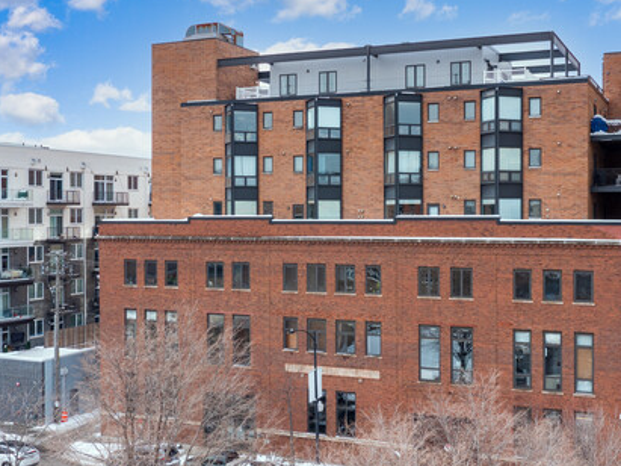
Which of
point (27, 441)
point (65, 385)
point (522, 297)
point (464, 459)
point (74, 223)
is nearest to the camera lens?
point (464, 459)

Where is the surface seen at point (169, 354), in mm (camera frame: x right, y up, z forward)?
(-6745, -5885, 36278)

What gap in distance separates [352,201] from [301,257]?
7.02m

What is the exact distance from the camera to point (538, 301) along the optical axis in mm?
35233

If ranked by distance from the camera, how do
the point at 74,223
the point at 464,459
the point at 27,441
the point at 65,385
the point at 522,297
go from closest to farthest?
the point at 464,459
the point at 522,297
the point at 27,441
the point at 65,385
the point at 74,223

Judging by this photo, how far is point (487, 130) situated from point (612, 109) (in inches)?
479

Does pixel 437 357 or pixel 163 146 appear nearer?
pixel 437 357

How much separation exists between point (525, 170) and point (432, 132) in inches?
239

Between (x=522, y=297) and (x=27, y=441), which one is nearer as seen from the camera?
(x=522, y=297)

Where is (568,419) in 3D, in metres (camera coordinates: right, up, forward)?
(12.35, -8.93, 34.16)

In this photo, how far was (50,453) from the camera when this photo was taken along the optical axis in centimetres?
4157

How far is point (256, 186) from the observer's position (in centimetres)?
4918

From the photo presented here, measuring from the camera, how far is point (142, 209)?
230 ft

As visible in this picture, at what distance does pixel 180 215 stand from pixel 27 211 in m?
13.7

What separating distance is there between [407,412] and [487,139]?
54.5 feet

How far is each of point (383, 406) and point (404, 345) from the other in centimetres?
348

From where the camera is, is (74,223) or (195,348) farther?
(74,223)

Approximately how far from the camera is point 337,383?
3997 cm

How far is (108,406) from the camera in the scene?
2959cm

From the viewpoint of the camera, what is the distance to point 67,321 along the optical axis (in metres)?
61.1

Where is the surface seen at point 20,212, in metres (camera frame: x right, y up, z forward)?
(-21.65, 1.52, 57.54)

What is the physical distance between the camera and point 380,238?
38.9 metres

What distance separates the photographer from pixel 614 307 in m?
33.7
